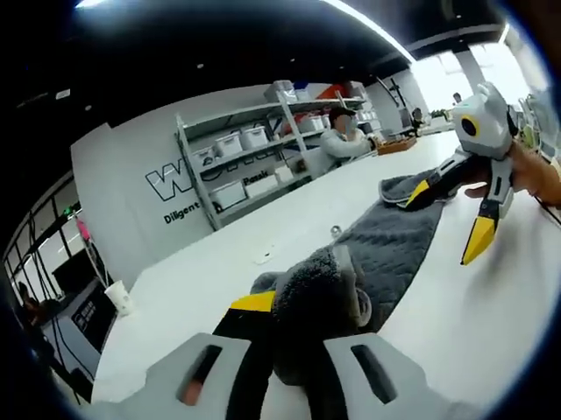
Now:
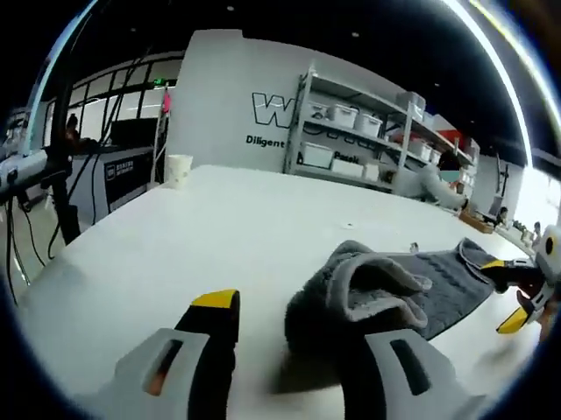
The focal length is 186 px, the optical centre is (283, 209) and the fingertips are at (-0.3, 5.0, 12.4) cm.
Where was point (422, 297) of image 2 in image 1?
[358, 285]
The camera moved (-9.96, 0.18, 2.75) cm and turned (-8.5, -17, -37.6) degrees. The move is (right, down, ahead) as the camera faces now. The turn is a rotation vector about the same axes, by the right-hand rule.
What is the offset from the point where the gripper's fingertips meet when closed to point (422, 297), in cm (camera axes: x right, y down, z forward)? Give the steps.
Same point in image 1: (358, 285)
Lens distortion: too large to triangulate
Estimated depth ≈ 16.6 cm
Right of the camera ≈ 17.6 cm
Down from the camera ≈ 11.2 cm
Offset = (right, down, depth) - fingertips = (17.6, 11.2, 16.6) - (-0.3, 5.0, 12.4) = (17.9, 6.2, 4.2) cm
Between the fingers? no
